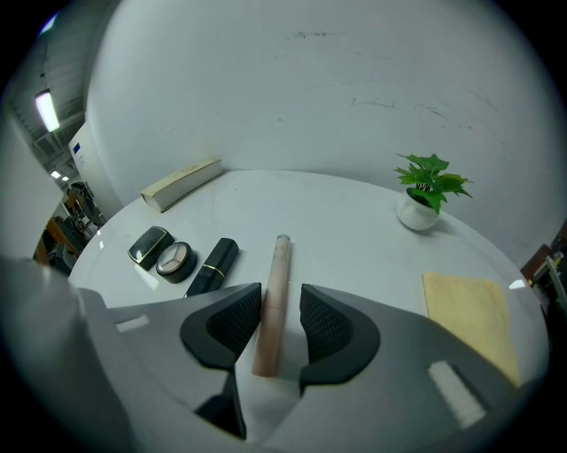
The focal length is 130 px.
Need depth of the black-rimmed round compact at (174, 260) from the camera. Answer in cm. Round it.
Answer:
13 centimetres
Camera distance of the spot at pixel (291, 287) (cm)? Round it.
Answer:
12 centimetres
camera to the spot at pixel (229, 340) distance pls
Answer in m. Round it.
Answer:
0.06 metres
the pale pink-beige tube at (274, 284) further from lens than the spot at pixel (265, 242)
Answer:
nope
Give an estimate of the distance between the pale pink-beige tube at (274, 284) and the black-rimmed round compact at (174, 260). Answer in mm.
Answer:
118 millimetres
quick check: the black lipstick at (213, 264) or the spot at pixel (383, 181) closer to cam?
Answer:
the black lipstick at (213, 264)
